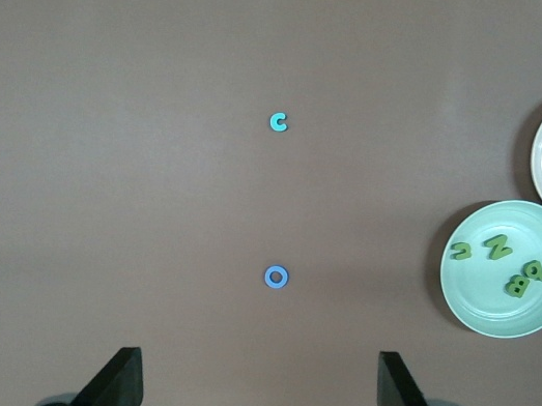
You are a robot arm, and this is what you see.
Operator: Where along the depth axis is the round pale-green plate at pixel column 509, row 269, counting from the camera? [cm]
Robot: Around 56.4 centimetres.
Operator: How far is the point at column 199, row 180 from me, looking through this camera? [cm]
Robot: Around 57.3 centimetres.
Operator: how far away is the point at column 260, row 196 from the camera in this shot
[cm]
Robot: Around 57.3 centimetres.
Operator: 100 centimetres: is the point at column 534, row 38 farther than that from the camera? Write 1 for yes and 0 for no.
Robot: 0
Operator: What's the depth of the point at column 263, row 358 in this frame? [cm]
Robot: Around 58.8 centimetres.
